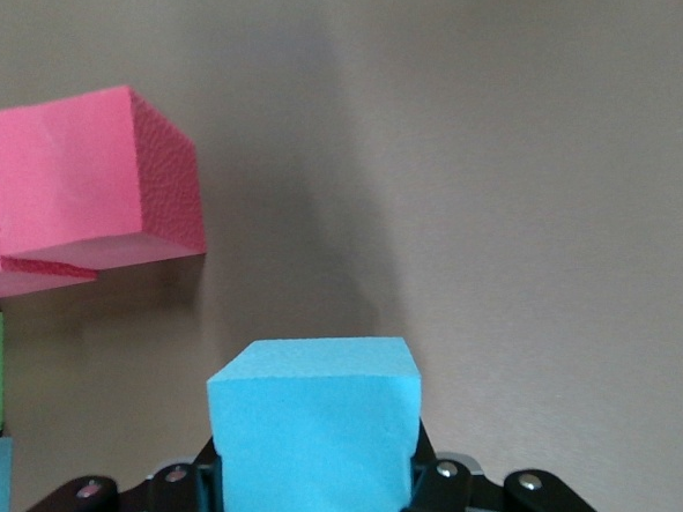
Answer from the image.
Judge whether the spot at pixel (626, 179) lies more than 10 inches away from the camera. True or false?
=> false
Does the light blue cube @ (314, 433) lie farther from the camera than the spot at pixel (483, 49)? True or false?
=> false
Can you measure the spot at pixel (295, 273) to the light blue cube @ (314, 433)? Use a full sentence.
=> The Euclidean distance from the spot at pixel (295, 273) to the light blue cube @ (314, 433) measures 4.4 inches.
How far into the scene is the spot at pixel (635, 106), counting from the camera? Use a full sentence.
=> The picture puts the spot at pixel (635, 106) at a depth of 8.4 inches.
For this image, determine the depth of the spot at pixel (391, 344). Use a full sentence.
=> The distance from the camera to the spot at pixel (391, 344) is 6.3 inches.
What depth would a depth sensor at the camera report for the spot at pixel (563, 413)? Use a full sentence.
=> The spot at pixel (563, 413) appears at a camera distance of 7.8 inches.
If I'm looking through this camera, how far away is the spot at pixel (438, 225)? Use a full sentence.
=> The z-distance from the camera to the spot at pixel (438, 225) is 8.6 inches.
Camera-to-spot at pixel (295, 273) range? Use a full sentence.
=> Seen from the camera, the spot at pixel (295, 273) lies at a depth of 8.7 inches.
